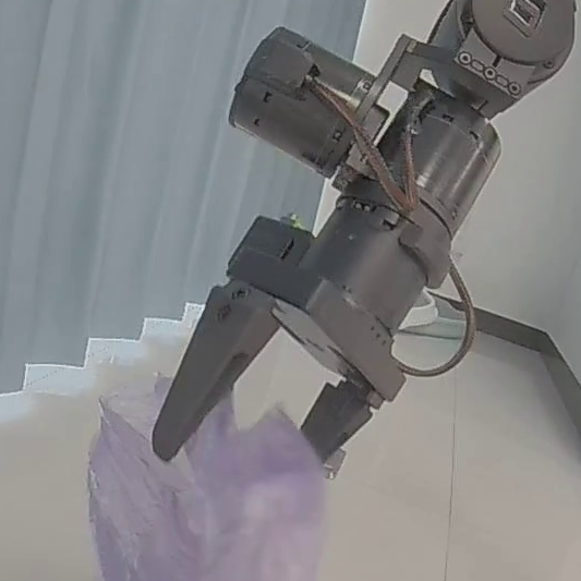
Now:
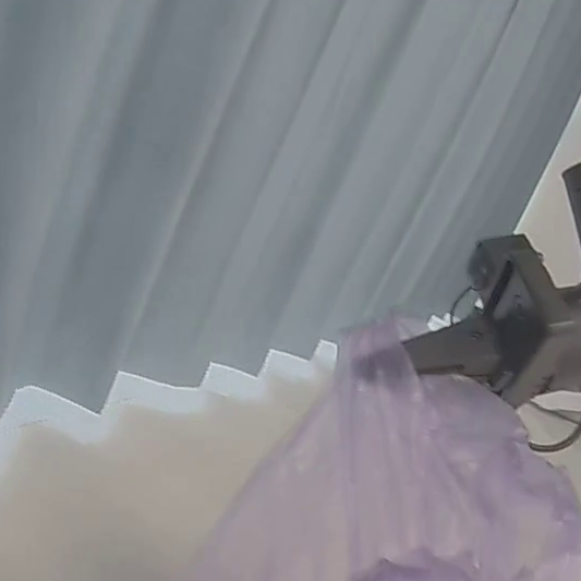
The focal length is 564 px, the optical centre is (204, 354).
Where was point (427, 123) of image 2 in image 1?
[192, 77]
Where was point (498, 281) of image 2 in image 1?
moved
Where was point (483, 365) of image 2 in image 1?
moved
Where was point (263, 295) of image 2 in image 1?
[61, 281]
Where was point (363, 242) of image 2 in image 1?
[157, 207]
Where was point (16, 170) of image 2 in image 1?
out of view
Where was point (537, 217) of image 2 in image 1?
hidden
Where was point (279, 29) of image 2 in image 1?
out of view
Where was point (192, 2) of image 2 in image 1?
out of view
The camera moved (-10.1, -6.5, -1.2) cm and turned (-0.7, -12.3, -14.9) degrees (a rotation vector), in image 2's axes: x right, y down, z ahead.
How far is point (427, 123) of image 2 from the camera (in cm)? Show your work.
Same point in image 1: (192, 77)
Lens distortion: too large to triangulate
Depth by eye: about 102.4 cm
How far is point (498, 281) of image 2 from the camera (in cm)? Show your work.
Same point in image 1: it moved, so can't triangulate
Depth by eye: about 28.5 cm
